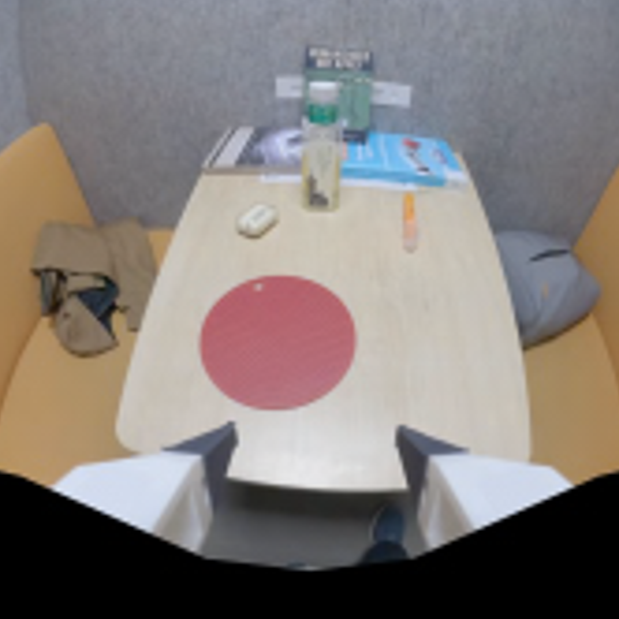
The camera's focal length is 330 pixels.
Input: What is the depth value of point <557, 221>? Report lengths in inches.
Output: ~30.2 in
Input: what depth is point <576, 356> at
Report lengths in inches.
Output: ~24.7 in
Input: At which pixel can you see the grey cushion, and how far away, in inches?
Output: <546, 281>, 22.8 in
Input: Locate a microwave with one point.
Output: I don't see any microwave in this image.
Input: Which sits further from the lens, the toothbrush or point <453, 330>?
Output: I don't see a toothbrush.
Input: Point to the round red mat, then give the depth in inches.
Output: <277, 341>, 14.1 in
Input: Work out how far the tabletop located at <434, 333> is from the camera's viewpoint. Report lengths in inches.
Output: ~14.4 in
